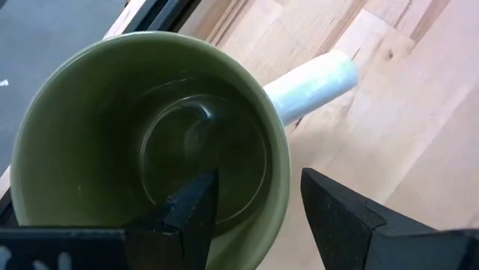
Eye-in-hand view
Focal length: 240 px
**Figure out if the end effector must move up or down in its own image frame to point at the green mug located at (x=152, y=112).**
up

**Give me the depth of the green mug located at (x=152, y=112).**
5.7 in

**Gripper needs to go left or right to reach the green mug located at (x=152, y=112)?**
left

